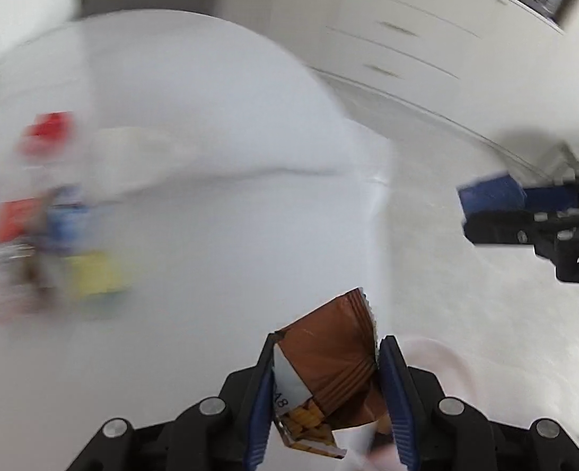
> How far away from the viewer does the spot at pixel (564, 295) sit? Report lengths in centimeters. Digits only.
122
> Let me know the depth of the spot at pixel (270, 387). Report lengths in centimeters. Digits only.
9
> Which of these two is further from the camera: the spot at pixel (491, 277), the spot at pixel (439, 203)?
spot at pixel (439, 203)
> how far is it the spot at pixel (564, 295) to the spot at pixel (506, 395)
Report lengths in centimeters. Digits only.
74
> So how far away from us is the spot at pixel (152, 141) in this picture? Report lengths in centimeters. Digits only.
34
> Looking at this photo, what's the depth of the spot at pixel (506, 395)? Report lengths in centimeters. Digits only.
92
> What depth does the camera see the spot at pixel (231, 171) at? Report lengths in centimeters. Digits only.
33
